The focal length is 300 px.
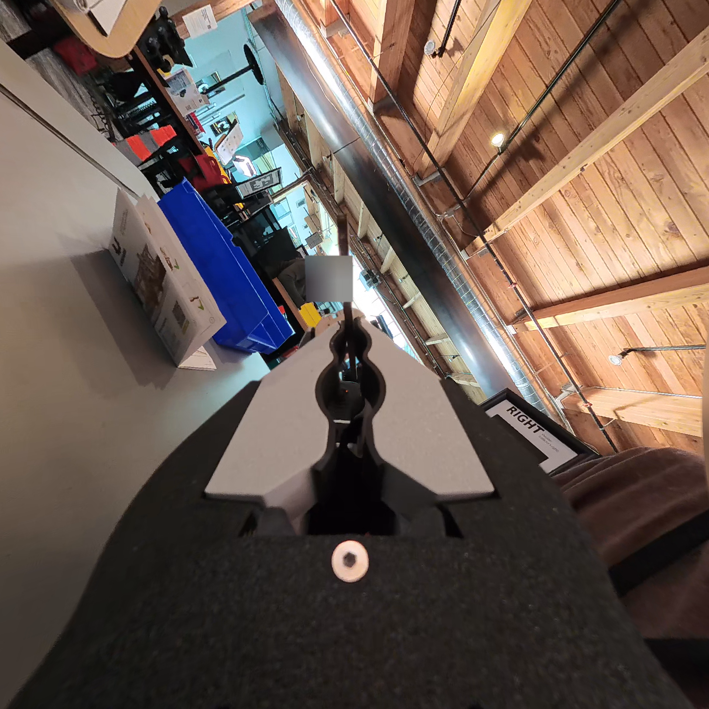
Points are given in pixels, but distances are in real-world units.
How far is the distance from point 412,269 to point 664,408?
324.7 centimetres

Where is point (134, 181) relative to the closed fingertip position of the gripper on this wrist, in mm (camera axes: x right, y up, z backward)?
(-454, 342, -462)

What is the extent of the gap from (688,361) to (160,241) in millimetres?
4002

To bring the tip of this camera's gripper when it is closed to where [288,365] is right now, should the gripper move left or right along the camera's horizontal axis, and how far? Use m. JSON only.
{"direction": "left", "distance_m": 0.023}

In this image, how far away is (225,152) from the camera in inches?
143.13

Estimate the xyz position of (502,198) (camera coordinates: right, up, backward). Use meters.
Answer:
(1.732, 1.836, -3.492)

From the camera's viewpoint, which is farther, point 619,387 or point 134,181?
point 619,387

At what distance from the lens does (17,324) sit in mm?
187

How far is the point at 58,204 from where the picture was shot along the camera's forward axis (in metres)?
0.305

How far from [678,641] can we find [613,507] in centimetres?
14.6

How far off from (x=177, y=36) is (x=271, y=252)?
4.916 feet

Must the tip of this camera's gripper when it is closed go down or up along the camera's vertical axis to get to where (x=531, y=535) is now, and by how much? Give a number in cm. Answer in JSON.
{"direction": "down", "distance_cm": 4.9}

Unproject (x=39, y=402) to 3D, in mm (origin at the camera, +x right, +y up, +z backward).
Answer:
(-181, -27, -171)

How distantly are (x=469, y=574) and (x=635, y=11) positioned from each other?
3.255 metres

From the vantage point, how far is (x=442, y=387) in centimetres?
9.4

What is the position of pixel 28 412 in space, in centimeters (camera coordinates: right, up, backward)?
(-17.7, -3.1, -16.2)

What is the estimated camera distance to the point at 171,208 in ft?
1.656

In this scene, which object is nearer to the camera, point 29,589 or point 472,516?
point 472,516

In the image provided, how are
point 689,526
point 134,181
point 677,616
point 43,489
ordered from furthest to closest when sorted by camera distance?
1. point 134,181
2. point 689,526
3. point 677,616
4. point 43,489

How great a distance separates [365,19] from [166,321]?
551.2cm

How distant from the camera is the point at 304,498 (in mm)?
69

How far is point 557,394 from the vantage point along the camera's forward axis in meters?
4.344

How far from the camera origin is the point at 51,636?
0.120 metres

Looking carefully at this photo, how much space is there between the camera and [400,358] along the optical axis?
0.108 metres

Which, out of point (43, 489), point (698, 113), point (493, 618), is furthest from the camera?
point (698, 113)

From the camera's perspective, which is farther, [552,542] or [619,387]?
[619,387]

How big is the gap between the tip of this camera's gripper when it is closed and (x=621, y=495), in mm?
370
